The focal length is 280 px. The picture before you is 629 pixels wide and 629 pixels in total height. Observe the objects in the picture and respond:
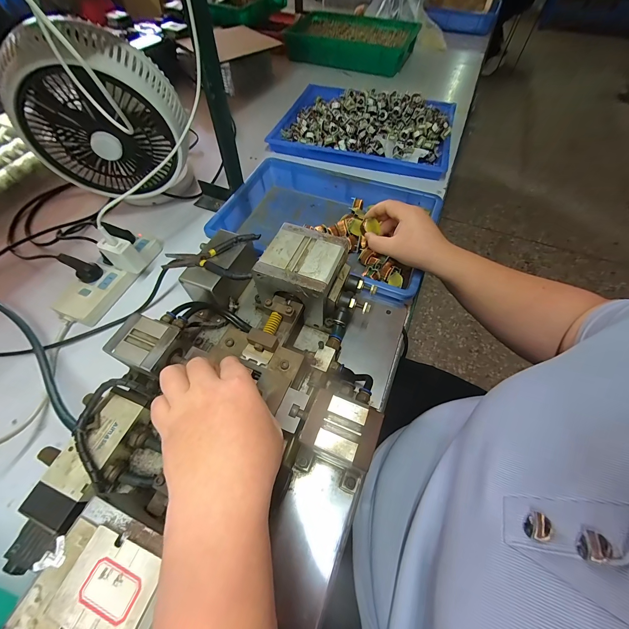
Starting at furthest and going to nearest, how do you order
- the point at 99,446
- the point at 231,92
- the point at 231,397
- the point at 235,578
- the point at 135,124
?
the point at 231,92 → the point at 135,124 → the point at 99,446 → the point at 231,397 → the point at 235,578

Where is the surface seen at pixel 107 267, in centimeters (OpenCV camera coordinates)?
(-35.3, -8.1, 47.7)

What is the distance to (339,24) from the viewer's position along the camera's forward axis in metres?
1.053

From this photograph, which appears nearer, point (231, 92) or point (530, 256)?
point (231, 92)

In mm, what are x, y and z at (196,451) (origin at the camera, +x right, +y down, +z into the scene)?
(-77, 90, 183)

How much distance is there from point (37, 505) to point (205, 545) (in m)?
0.240

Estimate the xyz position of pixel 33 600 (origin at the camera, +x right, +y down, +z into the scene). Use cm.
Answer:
(-18.5, 18.8, 18.4)

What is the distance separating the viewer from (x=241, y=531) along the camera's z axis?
6.15 inches

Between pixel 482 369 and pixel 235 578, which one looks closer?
pixel 235 578

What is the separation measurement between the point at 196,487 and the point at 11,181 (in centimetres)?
82.5

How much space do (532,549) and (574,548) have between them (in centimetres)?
1.8

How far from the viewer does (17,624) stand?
178mm

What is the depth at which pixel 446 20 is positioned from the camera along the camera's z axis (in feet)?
3.494

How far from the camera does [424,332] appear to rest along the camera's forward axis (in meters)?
1.234

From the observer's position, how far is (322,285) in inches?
12.65

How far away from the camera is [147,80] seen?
0.419 m

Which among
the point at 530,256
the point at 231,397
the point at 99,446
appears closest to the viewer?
the point at 231,397

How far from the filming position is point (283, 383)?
0.297 m

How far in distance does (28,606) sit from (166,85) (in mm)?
617

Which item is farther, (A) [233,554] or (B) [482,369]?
(B) [482,369]

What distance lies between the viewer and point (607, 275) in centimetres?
136.0

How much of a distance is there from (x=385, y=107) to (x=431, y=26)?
0.721 metres

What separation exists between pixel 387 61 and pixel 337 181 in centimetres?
68.9
